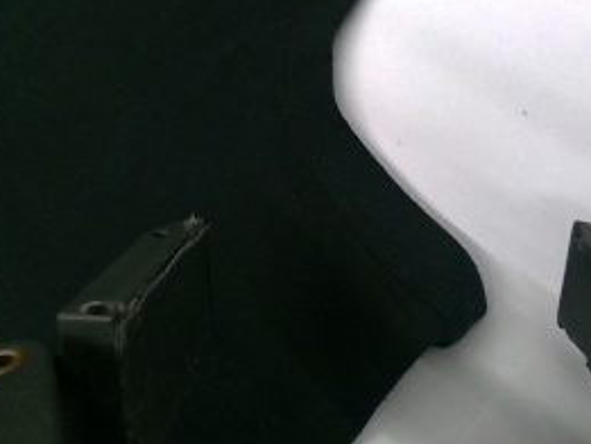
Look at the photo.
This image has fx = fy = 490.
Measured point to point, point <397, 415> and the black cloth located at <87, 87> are 14.3 cm apart.
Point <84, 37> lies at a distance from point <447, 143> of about 13.5 cm.
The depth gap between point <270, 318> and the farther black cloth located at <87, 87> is 4.7 cm.
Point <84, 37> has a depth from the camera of 18.2 cm.
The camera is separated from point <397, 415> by 11.0 cm.
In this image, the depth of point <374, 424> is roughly 11.0 cm.
